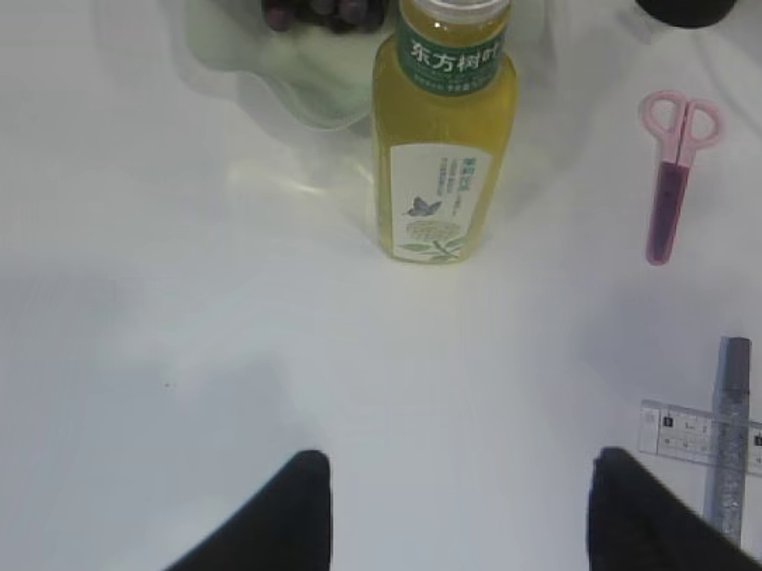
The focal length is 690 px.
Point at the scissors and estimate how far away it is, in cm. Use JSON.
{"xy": [681, 144], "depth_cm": 44.6}
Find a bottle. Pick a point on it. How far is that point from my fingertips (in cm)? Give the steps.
Where the fingertips would meet: pixel (462, 497), depth ≈ 12.0 cm
Bottle: pixel (443, 73), depth ≈ 26.0 cm
Forward = object depth - fingertip depth = 26.0 - 12.0 = 14.0 cm
Right of the fingertips ≈ -0.5 cm
Down from the fingertips ≈ -12.2 cm
Distance = √(forward² + right² + down²) = √(14.0² + (-0.5)² + (-12.2)²) = 18.6 cm
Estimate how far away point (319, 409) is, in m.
0.370
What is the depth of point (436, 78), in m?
0.263
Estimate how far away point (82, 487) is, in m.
0.347
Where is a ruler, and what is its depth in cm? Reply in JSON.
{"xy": [675, 432], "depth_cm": 38.3}
